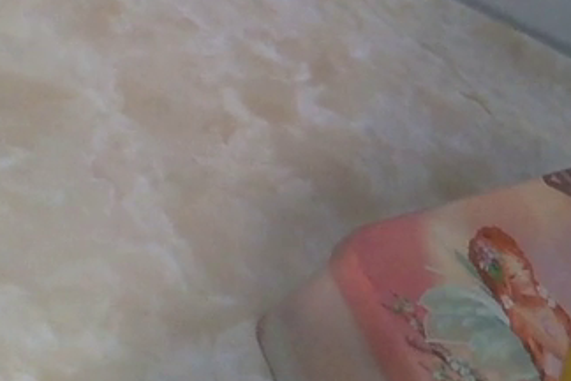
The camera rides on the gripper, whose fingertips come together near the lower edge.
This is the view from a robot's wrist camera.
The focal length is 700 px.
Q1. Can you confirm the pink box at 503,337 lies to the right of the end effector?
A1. yes

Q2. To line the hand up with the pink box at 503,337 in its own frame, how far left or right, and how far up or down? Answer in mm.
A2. 109 mm right, 117 mm down

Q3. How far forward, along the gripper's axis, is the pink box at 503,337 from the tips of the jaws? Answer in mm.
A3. approx. 127 mm

